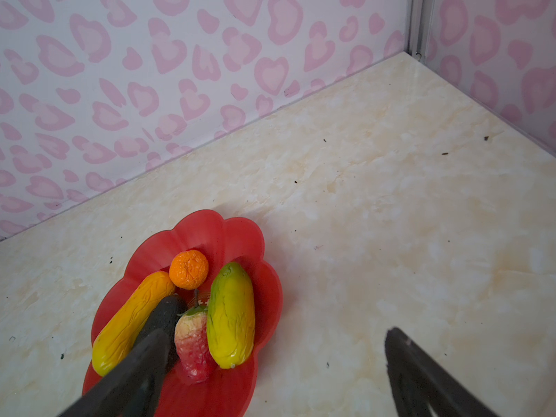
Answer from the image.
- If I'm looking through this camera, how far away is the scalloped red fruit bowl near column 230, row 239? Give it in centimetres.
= 33
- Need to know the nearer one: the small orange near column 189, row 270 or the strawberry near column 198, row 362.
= strawberry
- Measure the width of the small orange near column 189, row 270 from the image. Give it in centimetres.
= 5
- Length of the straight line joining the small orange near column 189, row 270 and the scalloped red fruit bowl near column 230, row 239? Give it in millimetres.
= 66
